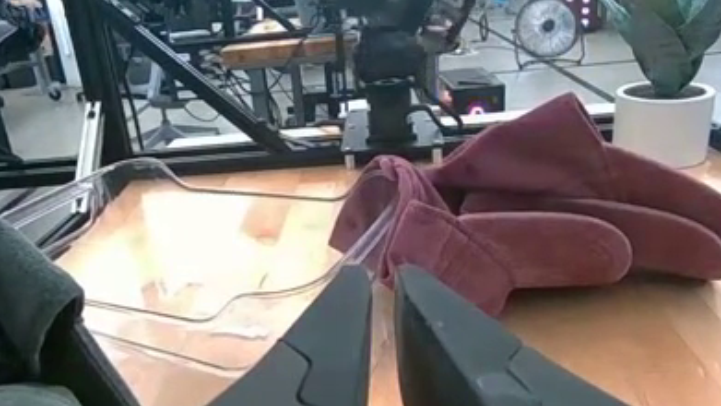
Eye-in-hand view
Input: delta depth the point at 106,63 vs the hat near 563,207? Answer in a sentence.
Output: The point at 106,63 is 348 millimetres farther back.
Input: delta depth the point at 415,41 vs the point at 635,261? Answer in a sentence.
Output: The point at 415,41 is 184 millimetres farther back.
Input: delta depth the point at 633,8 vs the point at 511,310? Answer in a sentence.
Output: The point at 633,8 is 153 millimetres farther back.
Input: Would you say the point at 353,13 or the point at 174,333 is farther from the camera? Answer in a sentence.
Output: The point at 353,13, it's more distant.
